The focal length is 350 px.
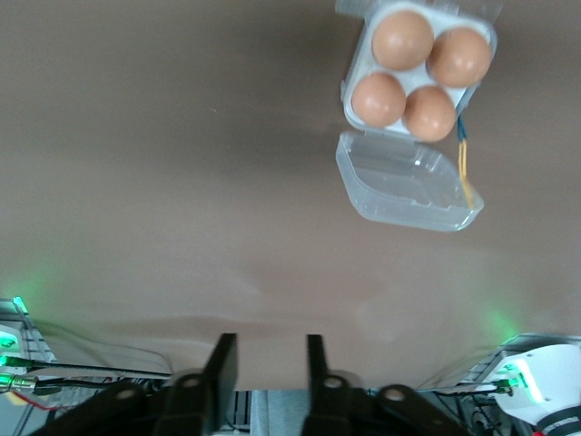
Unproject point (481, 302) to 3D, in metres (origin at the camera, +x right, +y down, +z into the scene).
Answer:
(0.305, 0.130, 0.567)

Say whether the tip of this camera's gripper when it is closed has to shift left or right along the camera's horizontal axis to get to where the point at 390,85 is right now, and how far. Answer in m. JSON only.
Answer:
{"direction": "right", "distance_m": 0.086}

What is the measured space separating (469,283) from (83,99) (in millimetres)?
544

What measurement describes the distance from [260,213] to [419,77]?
21.9 centimetres

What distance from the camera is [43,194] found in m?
0.379

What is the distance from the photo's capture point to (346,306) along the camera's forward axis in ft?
1.821

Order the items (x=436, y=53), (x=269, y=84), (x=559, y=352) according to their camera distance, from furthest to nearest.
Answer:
(x=559, y=352) > (x=269, y=84) > (x=436, y=53)

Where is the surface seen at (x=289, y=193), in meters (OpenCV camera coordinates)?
(-0.005, -0.032, 0.396)

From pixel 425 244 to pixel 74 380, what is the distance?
64.4cm

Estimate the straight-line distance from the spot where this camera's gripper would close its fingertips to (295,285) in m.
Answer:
0.349

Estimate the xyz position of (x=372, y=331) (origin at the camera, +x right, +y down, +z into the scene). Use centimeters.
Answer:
(13.8, 19.2, 61.3)

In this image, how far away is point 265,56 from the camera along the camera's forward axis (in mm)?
295

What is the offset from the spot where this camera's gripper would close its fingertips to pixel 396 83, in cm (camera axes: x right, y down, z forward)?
(9.1, -17.2, 11.2)

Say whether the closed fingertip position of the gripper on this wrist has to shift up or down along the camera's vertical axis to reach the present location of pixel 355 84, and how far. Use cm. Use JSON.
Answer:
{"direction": "up", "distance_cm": 17.3}

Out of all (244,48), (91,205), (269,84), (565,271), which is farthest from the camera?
(565,271)

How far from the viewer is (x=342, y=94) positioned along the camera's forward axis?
307 mm

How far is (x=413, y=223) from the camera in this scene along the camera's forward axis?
0.814 ft

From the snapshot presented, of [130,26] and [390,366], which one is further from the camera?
[390,366]

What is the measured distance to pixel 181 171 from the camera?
368 mm

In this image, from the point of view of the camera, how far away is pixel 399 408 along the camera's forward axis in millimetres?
102

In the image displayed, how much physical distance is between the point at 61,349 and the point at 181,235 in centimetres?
37.2

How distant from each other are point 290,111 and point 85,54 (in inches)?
6.97

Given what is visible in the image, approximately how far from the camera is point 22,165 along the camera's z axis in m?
0.353

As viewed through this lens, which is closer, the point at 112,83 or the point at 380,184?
the point at 380,184

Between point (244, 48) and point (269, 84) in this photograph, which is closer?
point (244, 48)

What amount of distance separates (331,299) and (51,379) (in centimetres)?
50.7

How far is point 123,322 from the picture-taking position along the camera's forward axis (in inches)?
21.90
